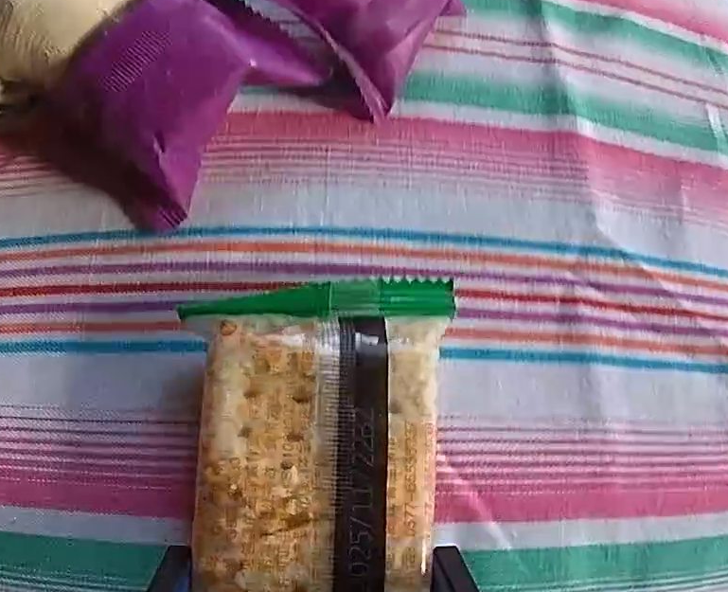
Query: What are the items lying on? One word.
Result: Cloth
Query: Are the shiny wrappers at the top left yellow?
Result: No, the shiny wrappers at the top left are purple.
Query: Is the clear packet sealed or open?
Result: The clear packet looks sealed at its visible end.
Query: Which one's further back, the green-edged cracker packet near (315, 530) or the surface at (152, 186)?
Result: the surface at (152, 186)
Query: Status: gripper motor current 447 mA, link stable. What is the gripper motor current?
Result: The gripper motor current is 447 mA.
